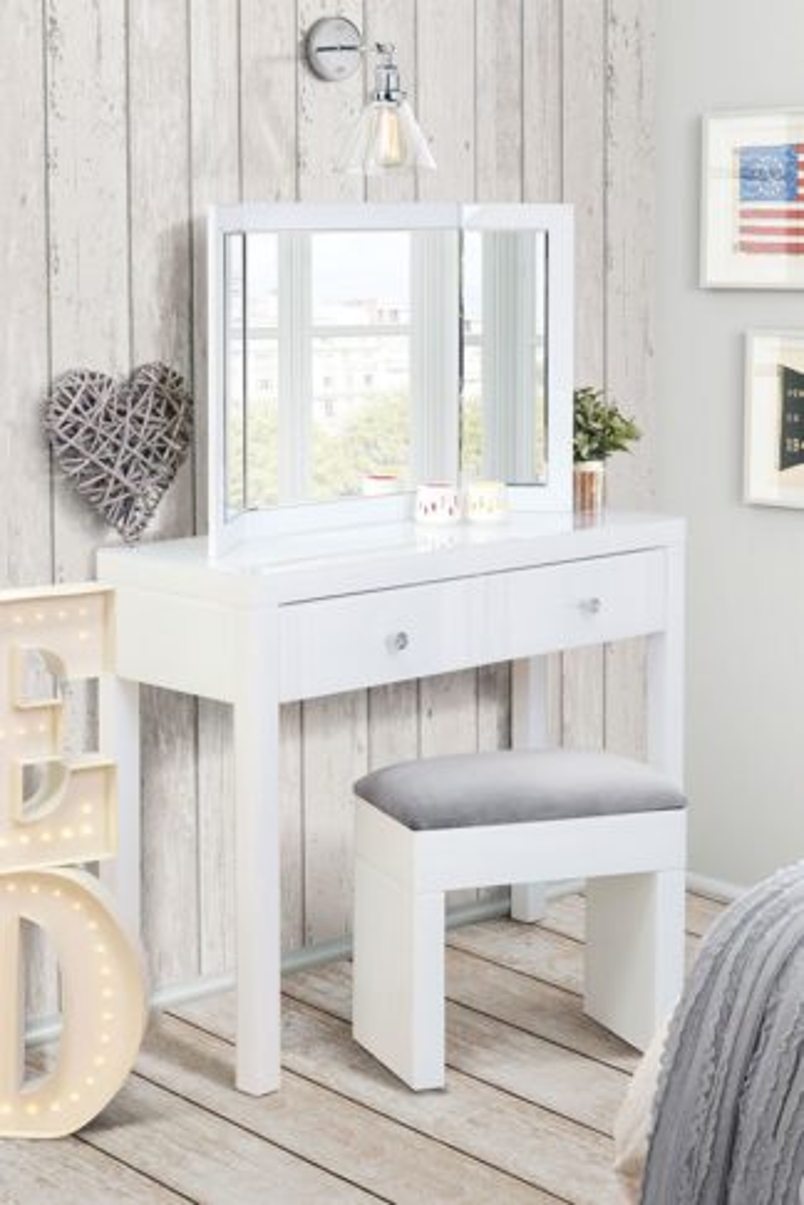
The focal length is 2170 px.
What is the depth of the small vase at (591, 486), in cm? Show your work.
Opposite edges: (588, 461), (588, 520)
Physical size ≈ 10.8 cm
Size in the image = 520 − 461 = 59 px
Depth = focal length × physical size ÷ size in the image = 2170 × 10.8 ÷ 59 = 397.2 cm
